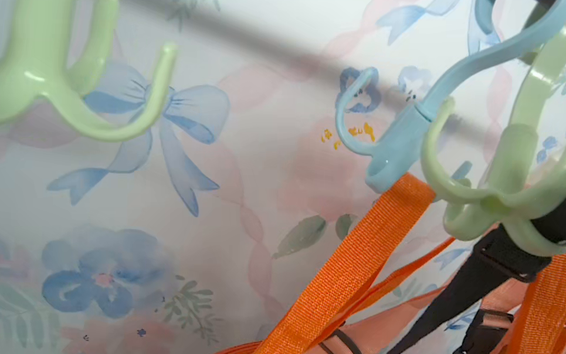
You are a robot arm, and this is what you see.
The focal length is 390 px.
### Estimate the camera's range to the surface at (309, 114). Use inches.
18.8

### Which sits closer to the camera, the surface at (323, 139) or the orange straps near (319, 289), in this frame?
orange straps near (319, 289)

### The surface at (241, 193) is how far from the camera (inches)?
19.9

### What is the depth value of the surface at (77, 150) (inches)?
17.3

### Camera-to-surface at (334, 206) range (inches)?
21.5

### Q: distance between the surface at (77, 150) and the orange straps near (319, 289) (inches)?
12.9

